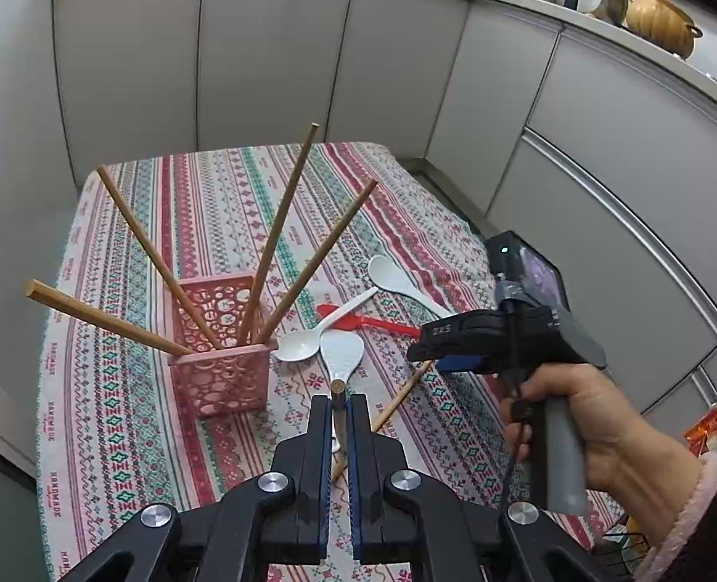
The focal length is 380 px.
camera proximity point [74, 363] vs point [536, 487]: point [536, 487]
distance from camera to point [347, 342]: 15.4 inches
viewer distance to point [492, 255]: 11.8 inches
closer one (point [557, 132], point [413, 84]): point [557, 132]
